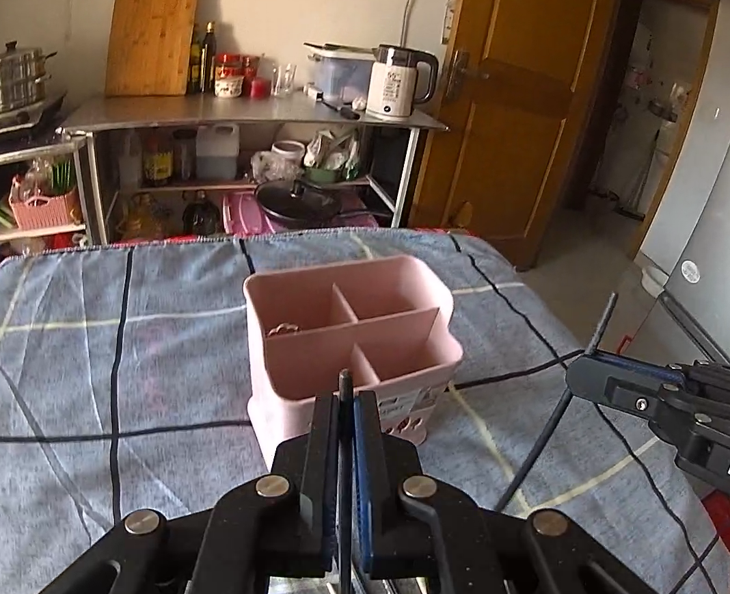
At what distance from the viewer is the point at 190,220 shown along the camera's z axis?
156.1 centimetres

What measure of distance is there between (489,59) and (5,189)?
5.668ft

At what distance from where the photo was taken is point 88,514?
245 mm

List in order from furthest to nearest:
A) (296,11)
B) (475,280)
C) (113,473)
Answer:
(296,11), (475,280), (113,473)

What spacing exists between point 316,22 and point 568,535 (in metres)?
1.70

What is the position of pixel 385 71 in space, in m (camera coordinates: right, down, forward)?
(0.069, -0.687, 1.155)

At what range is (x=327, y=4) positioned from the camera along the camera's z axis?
1313 mm

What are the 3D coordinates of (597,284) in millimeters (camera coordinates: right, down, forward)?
(1368, -72, 2203)

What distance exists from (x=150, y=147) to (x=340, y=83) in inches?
28.15

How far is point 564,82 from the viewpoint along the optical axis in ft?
4.79

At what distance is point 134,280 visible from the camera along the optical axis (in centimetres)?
47.2

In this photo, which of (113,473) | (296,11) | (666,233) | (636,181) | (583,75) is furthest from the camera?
(636,181)

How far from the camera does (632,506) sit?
0.33m

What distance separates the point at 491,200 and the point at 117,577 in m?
1.84

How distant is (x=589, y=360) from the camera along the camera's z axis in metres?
0.16

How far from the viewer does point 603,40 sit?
136.9cm

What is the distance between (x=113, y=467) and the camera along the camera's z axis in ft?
0.93

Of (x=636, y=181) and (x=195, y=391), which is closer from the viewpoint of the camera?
(x=195, y=391)

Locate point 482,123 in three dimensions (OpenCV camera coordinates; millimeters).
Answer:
(452, -659, 1468)

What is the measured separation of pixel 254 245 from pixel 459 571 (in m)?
0.56

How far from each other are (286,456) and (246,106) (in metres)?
1.34

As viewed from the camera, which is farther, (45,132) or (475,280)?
(45,132)

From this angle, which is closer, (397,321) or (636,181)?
(397,321)
